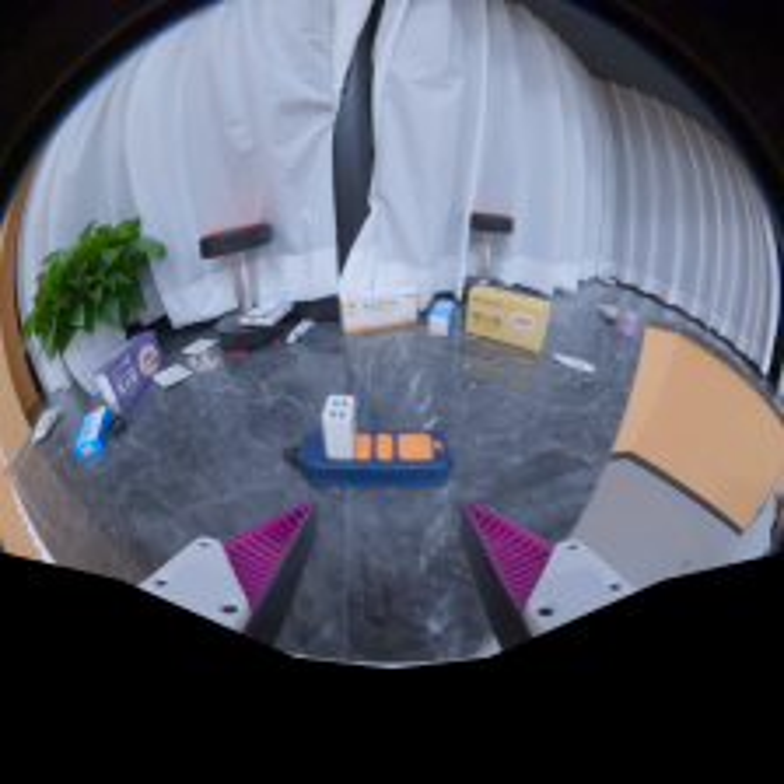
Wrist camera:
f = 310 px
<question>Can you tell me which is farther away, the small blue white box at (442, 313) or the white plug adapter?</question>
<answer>the small blue white box</answer>
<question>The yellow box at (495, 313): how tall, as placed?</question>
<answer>approximately 9.9 cm</answer>
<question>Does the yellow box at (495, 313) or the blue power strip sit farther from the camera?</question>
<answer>the yellow box</answer>
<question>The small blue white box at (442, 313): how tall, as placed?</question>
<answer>approximately 4.3 cm</answer>
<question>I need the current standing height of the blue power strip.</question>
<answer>approximately 3.4 cm</answer>
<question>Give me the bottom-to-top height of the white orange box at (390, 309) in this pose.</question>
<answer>approximately 7.0 cm</answer>
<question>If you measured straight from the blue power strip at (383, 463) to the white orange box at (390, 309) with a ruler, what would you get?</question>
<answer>approximately 43.7 cm</answer>
